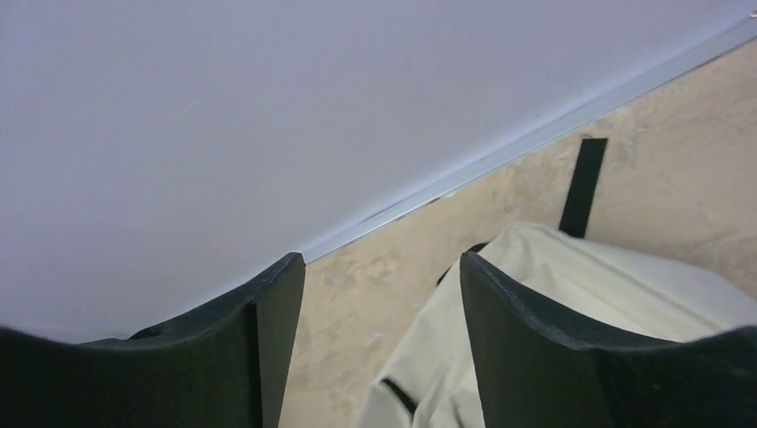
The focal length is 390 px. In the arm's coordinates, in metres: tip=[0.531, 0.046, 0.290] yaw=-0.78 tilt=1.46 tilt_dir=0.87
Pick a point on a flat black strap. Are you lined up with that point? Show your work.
Flat black strap: at (581, 183)
Going straight down, the gripper lands at: (571, 365)
Gap right in the picture: about 0.052 m
Gap up in the picture: about 0.174 m
Picture right, in the arm's axes = (cos(yaw), sin(yaw)) = (cos(-0.78), sin(-0.78)) = (0.711, -0.703)
Picture up, in the arm's axes = (-sin(yaw), cos(yaw)) = (0.703, 0.711)
Move = gap right * picture right + gap up * picture up = 0.052 * (0.711, -0.703) + 0.174 * (0.703, 0.711) = (0.159, 0.087) m
Target = tip + move = (0.531, 0.046) + (0.159, 0.087) = (0.690, 0.133) m
Length of the move = sqrt(0.159^2 + 0.087^2) = 0.181 m
Lined up (within 0.02 m)? 0.181 >= 0.02, so no
